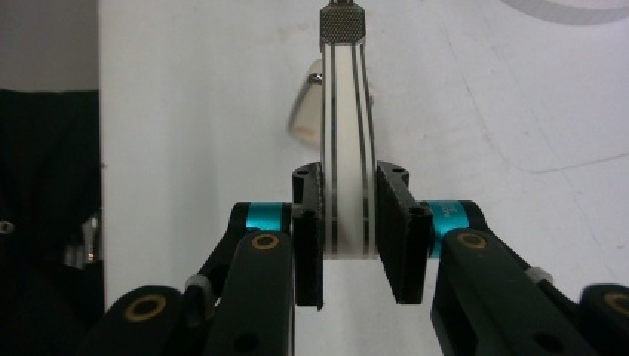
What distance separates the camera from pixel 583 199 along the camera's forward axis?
0.21 metres

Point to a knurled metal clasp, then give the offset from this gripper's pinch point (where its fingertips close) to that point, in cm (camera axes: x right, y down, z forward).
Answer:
(341, 24), offset (0.0, -5.6, -0.9)

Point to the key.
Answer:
[304,109]

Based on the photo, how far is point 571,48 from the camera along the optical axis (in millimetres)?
241

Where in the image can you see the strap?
[344,147]

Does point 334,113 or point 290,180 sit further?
point 290,180

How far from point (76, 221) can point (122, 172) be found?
0.647ft

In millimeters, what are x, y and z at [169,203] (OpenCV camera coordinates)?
(-94, 17, 211)

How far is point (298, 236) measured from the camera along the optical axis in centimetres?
6.8

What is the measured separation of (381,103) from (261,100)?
0.09m

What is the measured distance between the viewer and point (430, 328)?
18.5cm

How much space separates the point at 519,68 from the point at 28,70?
1.39 meters

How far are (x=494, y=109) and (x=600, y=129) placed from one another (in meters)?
0.07

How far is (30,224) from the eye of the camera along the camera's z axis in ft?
1.05

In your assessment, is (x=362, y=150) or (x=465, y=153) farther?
(x=465, y=153)

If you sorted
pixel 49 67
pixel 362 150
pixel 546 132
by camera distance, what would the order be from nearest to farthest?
pixel 362 150
pixel 546 132
pixel 49 67

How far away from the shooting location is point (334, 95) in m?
0.10

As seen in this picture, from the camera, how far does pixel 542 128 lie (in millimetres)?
222

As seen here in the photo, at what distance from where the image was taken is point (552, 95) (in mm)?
230

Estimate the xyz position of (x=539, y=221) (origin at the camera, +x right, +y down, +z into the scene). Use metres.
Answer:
(0.142, 0.028, 0.202)
